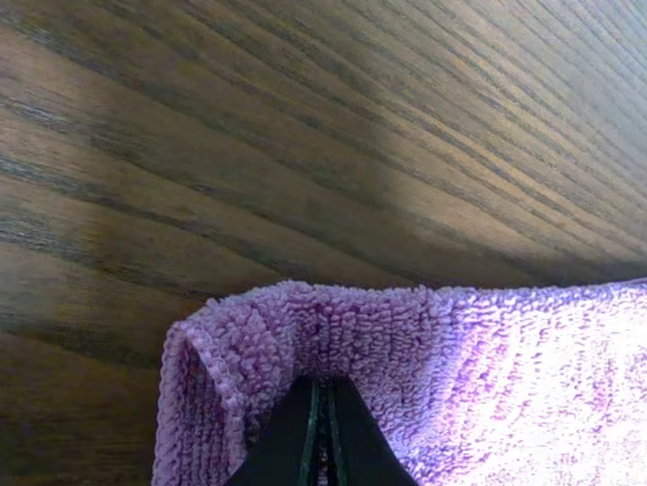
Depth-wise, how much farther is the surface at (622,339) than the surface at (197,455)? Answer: Around 7.7 cm deeper.
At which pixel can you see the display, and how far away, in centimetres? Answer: I don't see any display in this image.
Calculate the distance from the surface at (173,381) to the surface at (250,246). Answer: Approximately 3.1 cm.
